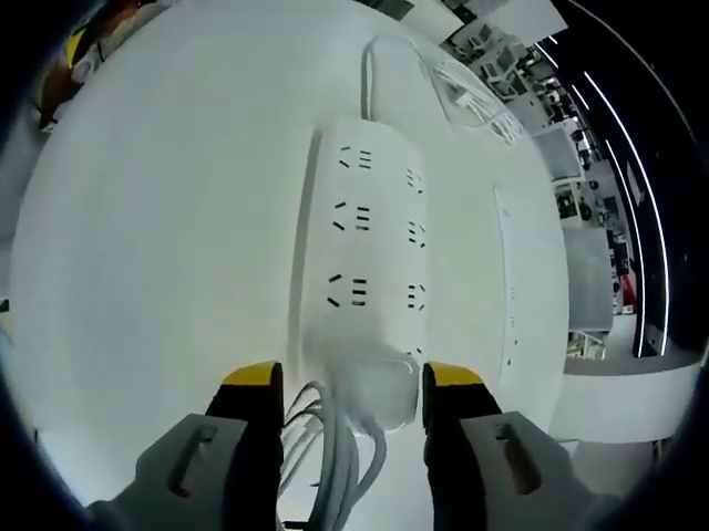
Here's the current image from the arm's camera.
Distance of the spot at (182, 335) from the lens?
11.4 cm, roughly.
Report the depth value at the spot at (277, 214).
I'd say 15.4 cm.
How much distance separates the camera from the spot at (401, 337)?
The depth is 14.0 cm.
